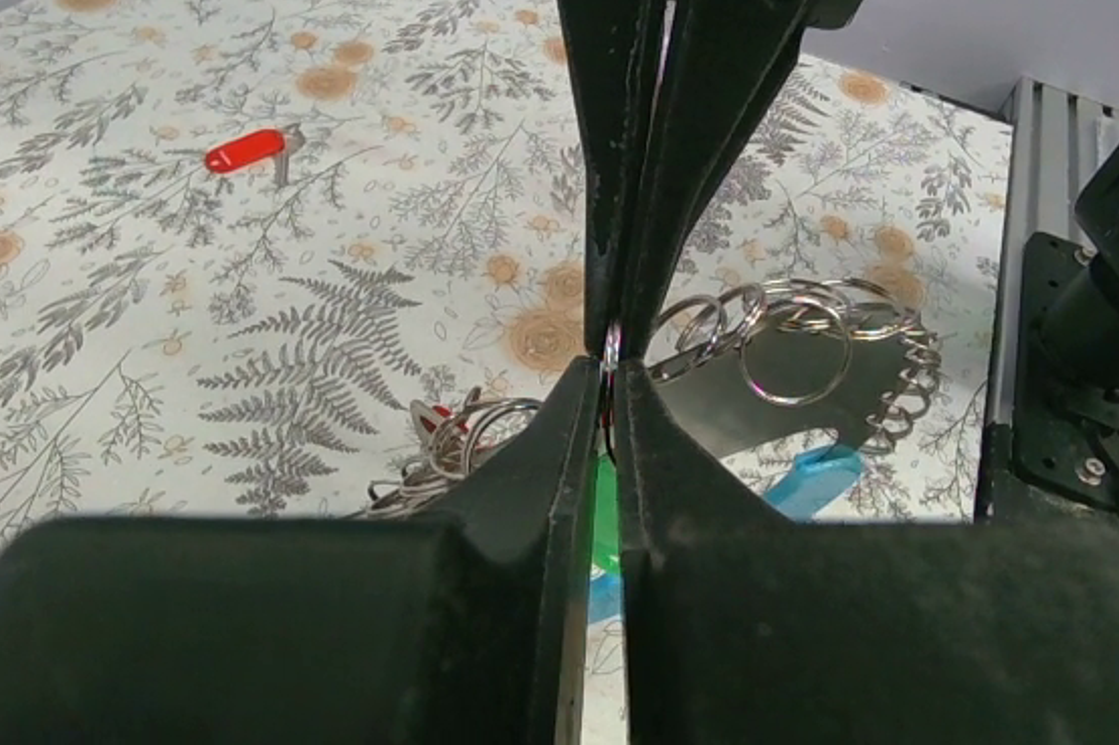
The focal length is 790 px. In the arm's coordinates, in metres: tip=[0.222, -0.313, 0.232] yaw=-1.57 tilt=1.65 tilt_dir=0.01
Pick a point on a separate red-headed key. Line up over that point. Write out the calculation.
Separate red-headed key: pixel (265, 142)
Spot straight below the gripper: (602, 370)
Offset right in the picture ≈ -0.192 m
Offset up in the picture ≈ 0.314 m
Picture right, in the arm's axes = (cos(yaw), sin(yaw)) = (cos(-1.57), sin(-1.57)) = (0.001, -1.000)
Picture up, in the arm's axes = (-sin(yaw), cos(yaw)) = (1.000, 0.001)
Move = offset right × picture right + offset up × picture up = -0.192 × (0.001, -1.000) + 0.314 × (1.000, 0.001) = (0.314, 0.192) m
New position = tip + move = (0.222, -0.313) + (0.314, 0.192) = (0.536, -0.121) m
Distance to move = √(0.314² + 0.192²) = 0.368 m
Lined up before the move (within 0.02 m)? 0.368 ≥ 0.02, so no
